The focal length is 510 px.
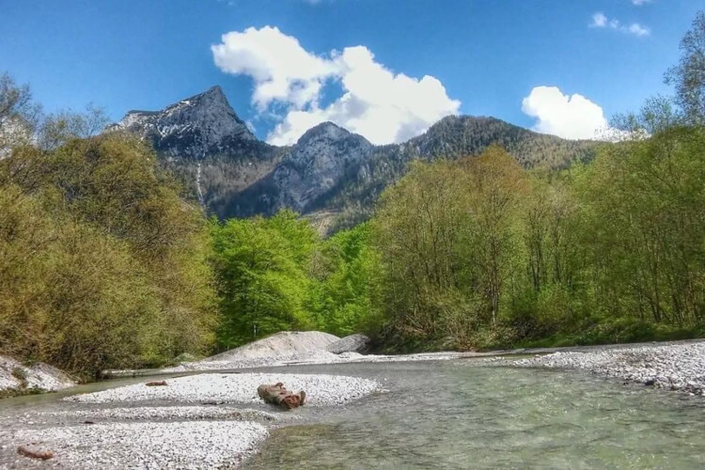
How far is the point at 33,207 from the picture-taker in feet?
100

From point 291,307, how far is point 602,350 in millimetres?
36761

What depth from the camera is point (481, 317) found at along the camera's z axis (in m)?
46.4

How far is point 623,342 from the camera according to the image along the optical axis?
34.2 m

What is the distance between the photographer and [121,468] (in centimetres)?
1070

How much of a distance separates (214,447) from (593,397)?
12.1 metres

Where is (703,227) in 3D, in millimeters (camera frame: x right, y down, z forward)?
(21550, -485, 31500)

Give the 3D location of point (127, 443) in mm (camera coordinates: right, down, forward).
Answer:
(-5630, 5207, 12828)

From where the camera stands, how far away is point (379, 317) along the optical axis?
54844 millimetres

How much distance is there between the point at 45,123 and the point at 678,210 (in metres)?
42.6

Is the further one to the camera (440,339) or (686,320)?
(440,339)

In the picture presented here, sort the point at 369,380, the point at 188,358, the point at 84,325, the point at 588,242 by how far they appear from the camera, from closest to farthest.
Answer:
1. the point at 369,380
2. the point at 84,325
3. the point at 588,242
4. the point at 188,358

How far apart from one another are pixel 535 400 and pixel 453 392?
3.74 m

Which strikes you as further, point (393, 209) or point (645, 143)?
point (393, 209)

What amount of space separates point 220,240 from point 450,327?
34185 millimetres

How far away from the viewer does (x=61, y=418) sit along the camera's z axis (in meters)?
17.5

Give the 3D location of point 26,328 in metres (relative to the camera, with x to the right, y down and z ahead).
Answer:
(-17.52, 5.02, 27.58)

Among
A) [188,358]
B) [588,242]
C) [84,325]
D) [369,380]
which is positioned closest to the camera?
[369,380]

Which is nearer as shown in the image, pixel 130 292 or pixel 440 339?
pixel 130 292

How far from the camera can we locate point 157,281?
4366 cm

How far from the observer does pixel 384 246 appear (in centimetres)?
5131

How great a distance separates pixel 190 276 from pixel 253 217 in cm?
2719

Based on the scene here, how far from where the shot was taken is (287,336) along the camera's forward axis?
174 feet
